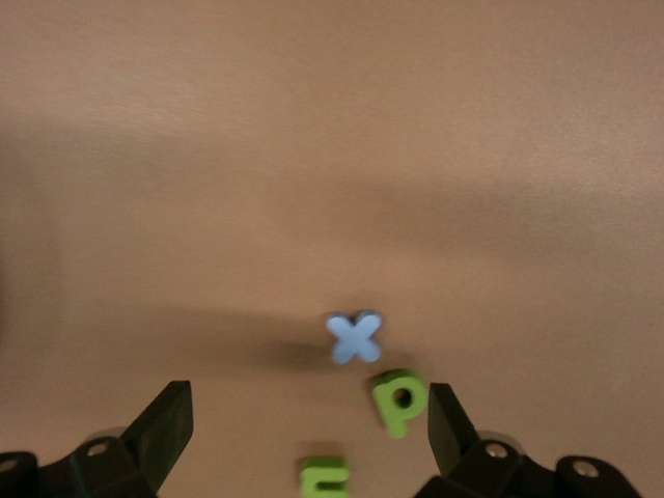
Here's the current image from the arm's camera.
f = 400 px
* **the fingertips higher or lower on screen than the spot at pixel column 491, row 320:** lower
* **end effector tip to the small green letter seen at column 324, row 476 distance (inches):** 2.7
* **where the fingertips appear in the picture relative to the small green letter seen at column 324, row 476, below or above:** above
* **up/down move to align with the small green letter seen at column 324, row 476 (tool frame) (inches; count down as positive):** 2.3
